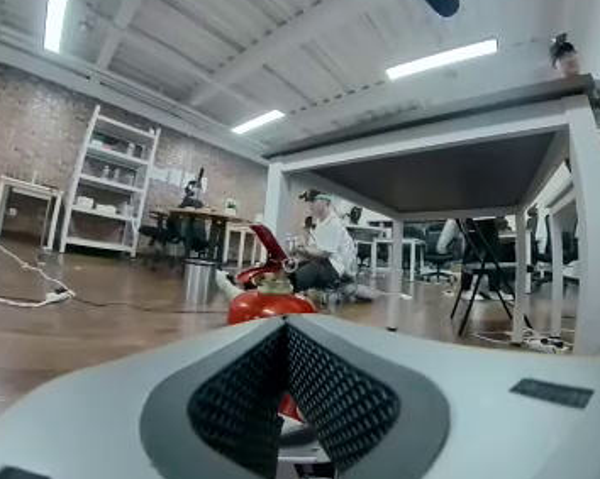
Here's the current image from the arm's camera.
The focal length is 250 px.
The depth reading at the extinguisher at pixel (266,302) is 34 centimetres.
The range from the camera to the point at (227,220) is 293 centimetres.
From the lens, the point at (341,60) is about 285 centimetres away.
